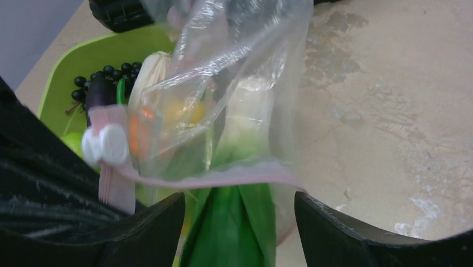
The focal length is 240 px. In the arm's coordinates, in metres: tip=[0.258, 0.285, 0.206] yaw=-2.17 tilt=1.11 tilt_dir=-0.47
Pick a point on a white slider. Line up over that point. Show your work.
White slider: at (105, 146)
Going straight down, the gripper lands at: (274, 212)
Error right in the image ≈ -0.030 m
Error up in the image ≈ 0.010 m
Image right, in the arm's axes = (cos(yaw), sin(yaw)) = (cos(-2.17), sin(-2.17)) = (-0.564, -0.826)
Image up, in the arm's axes = (-sin(yaw), cos(yaw)) = (0.826, -0.564)
Move = error right * image right + error up * image up = -0.030 * (-0.564, -0.826) + 0.010 * (0.826, -0.564) = (0.025, 0.019) m
Goal = tip + move = (0.258, 0.285) + (0.025, 0.019) = (0.283, 0.304) m
Length of the move = sqrt(0.025^2 + 0.019^2) = 0.031 m
Lined up already (within 0.02 m)? 0.031 >= 0.02, so no
